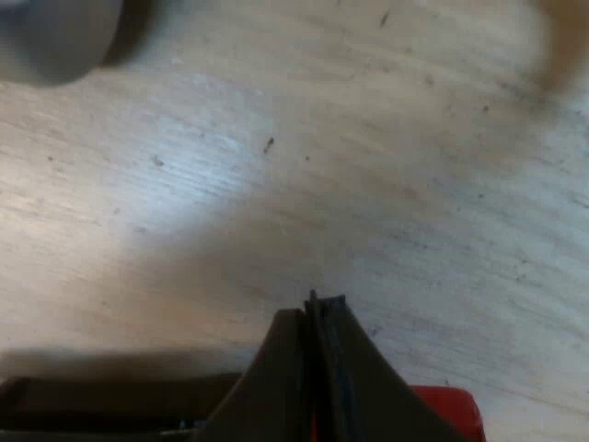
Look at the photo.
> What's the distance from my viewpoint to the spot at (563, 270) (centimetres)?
Looks like 15.0 cm.
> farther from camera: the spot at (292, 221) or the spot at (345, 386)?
It would be the spot at (292, 221).
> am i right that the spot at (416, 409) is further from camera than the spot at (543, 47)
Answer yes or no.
no
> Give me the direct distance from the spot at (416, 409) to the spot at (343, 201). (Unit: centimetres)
Best guess: 7.5 cm.
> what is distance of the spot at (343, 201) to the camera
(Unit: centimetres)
14.4 cm, roughly.
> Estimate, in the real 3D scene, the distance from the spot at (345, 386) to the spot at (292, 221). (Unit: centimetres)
Around 6.7 cm.
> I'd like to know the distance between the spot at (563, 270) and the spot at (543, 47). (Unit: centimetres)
My estimate is 5.7 cm.
